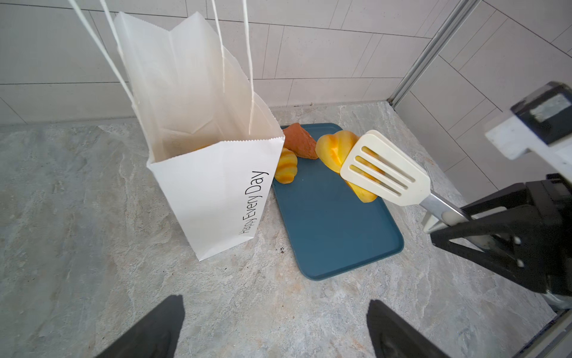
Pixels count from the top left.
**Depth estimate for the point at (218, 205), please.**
Approx. 23.1 cm

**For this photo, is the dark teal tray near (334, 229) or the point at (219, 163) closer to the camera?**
The point at (219, 163)

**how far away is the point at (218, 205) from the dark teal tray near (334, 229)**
Approx. 30.4 cm

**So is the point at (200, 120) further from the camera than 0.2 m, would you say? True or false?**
True

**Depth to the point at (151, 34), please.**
Approx. 23.6 cm

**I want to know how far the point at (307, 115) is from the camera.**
Approx. 63.5 cm

